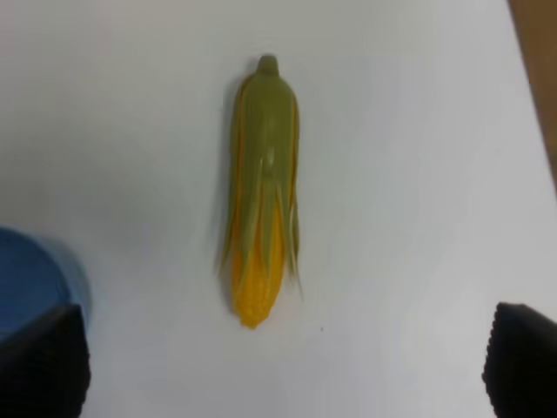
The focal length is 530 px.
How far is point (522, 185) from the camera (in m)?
0.419
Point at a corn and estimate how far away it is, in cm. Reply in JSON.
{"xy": [263, 183], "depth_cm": 36.9}
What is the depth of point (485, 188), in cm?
41.7
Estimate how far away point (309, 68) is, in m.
0.427
